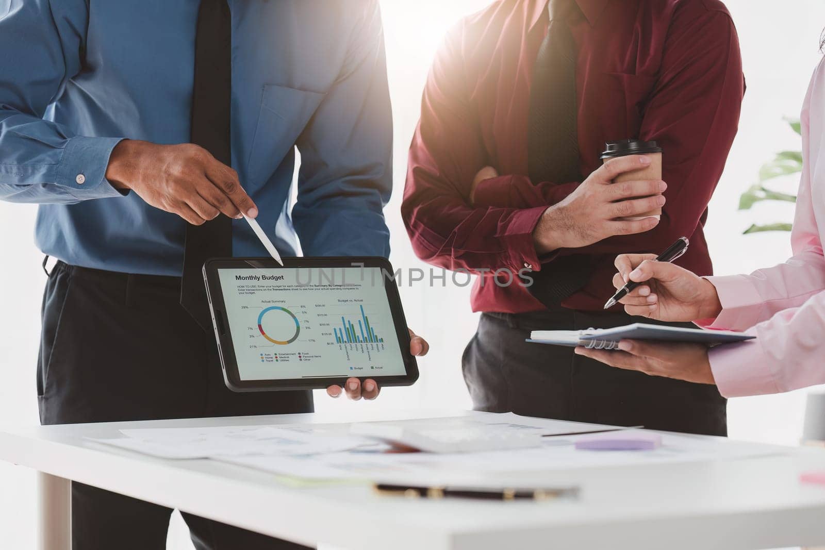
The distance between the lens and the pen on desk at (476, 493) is 0.85 metres.
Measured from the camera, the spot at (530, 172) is 1.64 metres away.
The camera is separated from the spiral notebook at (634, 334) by 1.17 metres.
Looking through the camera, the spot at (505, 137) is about 1.67 metres away.
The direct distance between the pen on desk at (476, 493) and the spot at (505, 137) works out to 0.89 metres.
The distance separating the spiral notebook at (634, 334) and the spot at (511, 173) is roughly 0.55 metres.
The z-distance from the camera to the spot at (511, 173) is 1.67 metres.
